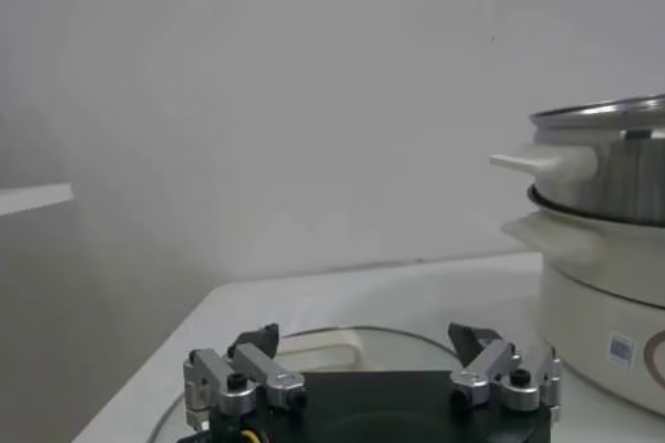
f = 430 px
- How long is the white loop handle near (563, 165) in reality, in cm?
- 8.5 cm
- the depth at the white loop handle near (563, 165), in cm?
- 30.2 cm
